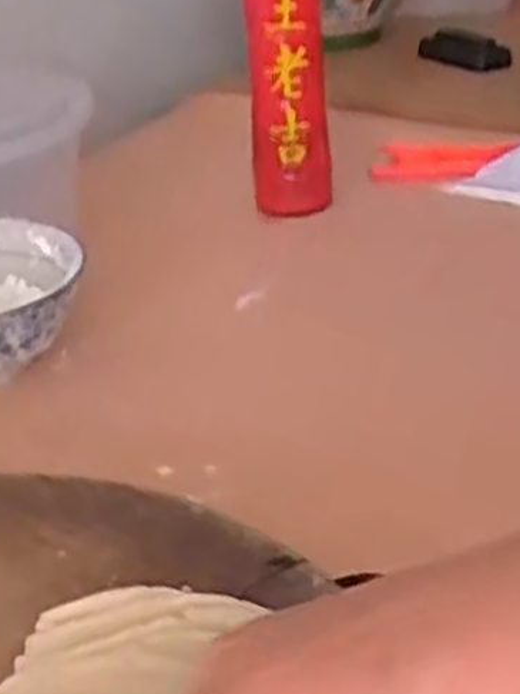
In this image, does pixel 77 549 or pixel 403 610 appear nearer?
pixel 403 610

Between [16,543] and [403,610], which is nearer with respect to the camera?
[403,610]

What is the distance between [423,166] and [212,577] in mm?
570

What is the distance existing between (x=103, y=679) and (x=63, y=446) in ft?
0.88

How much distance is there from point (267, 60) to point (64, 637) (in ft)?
1.88

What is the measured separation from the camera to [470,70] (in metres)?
1.19

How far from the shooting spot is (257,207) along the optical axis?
883 millimetres

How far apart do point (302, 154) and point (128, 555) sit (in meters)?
0.48

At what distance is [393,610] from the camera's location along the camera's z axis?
0.22 metres

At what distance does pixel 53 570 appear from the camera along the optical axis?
0.42 m

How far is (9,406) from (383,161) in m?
0.44

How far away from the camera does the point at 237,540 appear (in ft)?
1.42

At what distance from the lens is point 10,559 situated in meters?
0.43

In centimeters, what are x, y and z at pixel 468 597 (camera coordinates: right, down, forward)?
(4.2, 5.1, 21.7)

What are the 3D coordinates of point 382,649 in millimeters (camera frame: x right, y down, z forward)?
(24, 60, 210)

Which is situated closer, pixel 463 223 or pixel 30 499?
pixel 30 499

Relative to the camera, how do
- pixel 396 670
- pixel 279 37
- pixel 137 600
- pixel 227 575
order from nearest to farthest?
pixel 396 670, pixel 137 600, pixel 227 575, pixel 279 37

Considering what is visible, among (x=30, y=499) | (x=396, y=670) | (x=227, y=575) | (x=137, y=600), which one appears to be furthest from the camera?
(x=30, y=499)

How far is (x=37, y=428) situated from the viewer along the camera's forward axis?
1.990 ft

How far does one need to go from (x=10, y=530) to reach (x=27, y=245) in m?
0.30

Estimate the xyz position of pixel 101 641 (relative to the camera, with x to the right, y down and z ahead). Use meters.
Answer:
(-0.052, 0.098, 0.351)

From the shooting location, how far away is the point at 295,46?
2.677ft

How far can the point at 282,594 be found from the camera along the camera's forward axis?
15.63 inches
